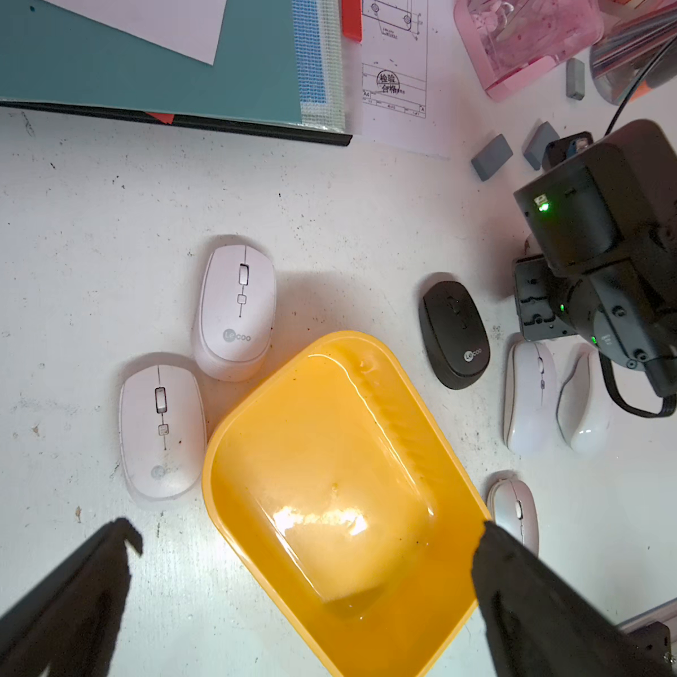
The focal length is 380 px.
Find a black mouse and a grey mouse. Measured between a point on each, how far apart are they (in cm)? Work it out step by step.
Black mouse: at (454, 332), depth ≈ 35.4 cm
Grey mouse: at (510, 501), depth ≈ 38.6 cm
Offset across the image ≈ 17.6 cm
Depth offset = 38.6 - 35.4 = 3.2 cm
Total distance = √(offset across the image² + depth offset²) = √(17.6² + 3.2²) = 17.9 cm
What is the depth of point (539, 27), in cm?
40.8
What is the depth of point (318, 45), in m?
0.307
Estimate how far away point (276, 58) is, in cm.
28.2
